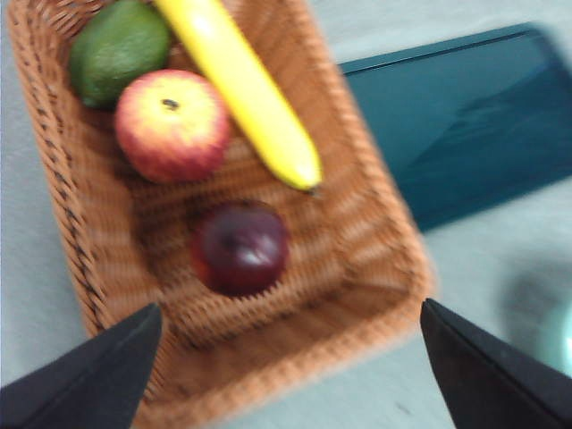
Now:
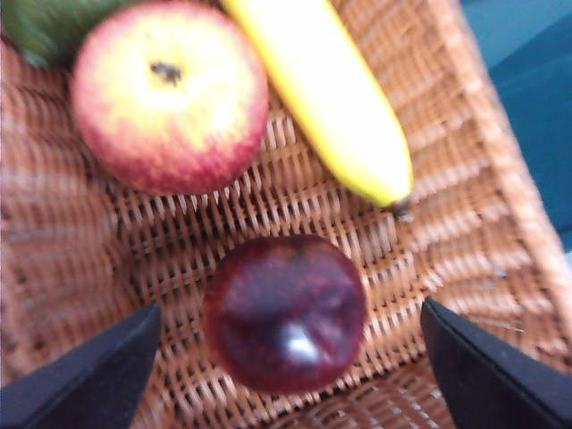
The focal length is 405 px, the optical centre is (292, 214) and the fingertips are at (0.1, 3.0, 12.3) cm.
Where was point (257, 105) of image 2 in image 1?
[223, 123]
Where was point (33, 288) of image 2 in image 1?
[90, 228]
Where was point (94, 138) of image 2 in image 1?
[128, 139]
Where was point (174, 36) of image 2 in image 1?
[175, 86]
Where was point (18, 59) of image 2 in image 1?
[78, 103]
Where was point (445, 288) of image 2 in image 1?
[348, 249]
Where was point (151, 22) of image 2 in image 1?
[162, 80]
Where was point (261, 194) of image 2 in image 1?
[227, 188]
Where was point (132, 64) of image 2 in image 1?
[152, 100]
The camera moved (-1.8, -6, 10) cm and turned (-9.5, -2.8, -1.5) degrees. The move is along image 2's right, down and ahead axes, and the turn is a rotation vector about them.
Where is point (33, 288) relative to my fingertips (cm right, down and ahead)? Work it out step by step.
Same point in image 1: (90, 228)
Lens distortion: small
Corrected for the turn = (90, 228) rotated by (9.5, 2.8, 1.5) degrees = (113, 156)
Disparity in y = 156 - 288 = -132 px
Pixels from centre = 156 - 214 = -58 px
Depth = (focal length * move down - pixels from centre * move ahead) / disparity = (405 * (-6) - (-58) * 10) / (-132) = (-2430 - (-580)) / (-132) = -1850 / (-132) = 14.0 cm
Right of the camera = (x - centre x) * depth / focal length = (33 - 292) * 14.0 / 405 = -9.0 cm
Down from the camera = (y - centre y) * depth / focal length = (288 - 214) * 14.0 / 405 = 2.6 cm
Offset = (right, down, depth) - fingertips = (-9.0, 2.6, 14.0) - (0.1, 3.0, 12.3) = (-9.1, -0.4, 1.7) cm
Is that point where the fingertips would close? no
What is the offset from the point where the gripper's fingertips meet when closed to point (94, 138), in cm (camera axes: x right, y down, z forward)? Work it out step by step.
Same point in image 1: (128, 139)
Lens distortion: small
Corrected for the turn = (128, 139) rotated by (9.5, 2.8, 1.5) degrees = (147, 65)
Disparity in y = 65 - 138 = -73 px
Pixels from centre = 65 - 214 = -149 px
Depth = (focal length * move down - pixels from centre * move ahead) / disparity = (405 * (-6) - (-149) * 10) / (-73) = (-2430 - (-1490)) / (-73) = -940 / (-73) = 12.9 cm
Right of the camera = (x - centre x) * depth / focal length = (94 - 292) * 12.9 / 405 = -6.3 cm
Down from the camera = (y - centre y) * depth / focal length = (138 - 214) * 12.9 / 405 = -2.4 cm
Offset = (right, down, depth) - fingertips = (-6.3, -2.4, 12.9) - (0.1, 3.0, 12.3) = (-6.4, -5.4, 0.6) cm
Is that point where the fingertips would close? no
